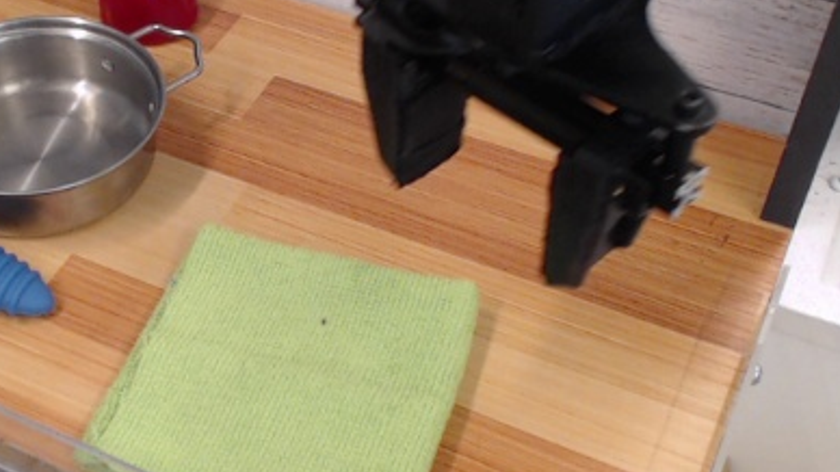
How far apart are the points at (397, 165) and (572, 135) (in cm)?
6.2
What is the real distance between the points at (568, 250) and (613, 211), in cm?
1.9
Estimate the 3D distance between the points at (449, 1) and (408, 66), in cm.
2.7
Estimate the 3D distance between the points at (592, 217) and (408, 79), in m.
0.063
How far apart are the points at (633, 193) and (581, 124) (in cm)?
2.0
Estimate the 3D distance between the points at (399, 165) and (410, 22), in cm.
4.3
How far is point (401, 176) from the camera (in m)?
0.360
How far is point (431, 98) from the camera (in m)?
0.349
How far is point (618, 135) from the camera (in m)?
0.294
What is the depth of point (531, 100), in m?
0.312
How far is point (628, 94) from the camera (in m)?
0.284
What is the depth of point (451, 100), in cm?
35.6
